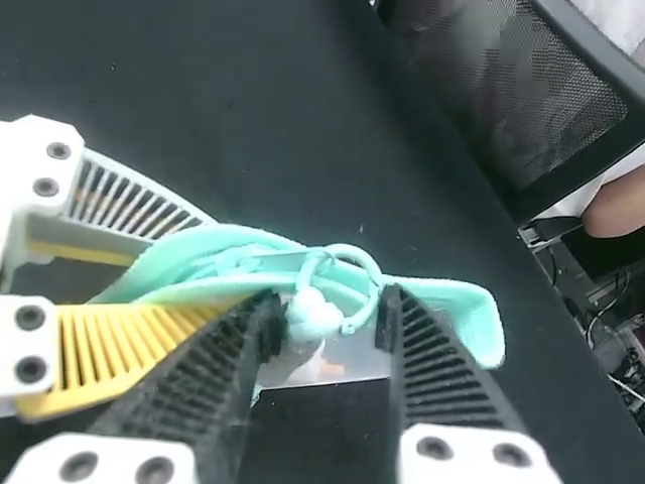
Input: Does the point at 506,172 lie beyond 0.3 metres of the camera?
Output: Yes.
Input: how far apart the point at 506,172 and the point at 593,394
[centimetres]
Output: ~37.6 centimetres.
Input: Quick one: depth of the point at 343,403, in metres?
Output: ~0.340 metres.
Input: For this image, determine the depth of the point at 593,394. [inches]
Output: ~16.9 inches.
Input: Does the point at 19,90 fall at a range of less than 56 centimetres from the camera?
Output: Yes.
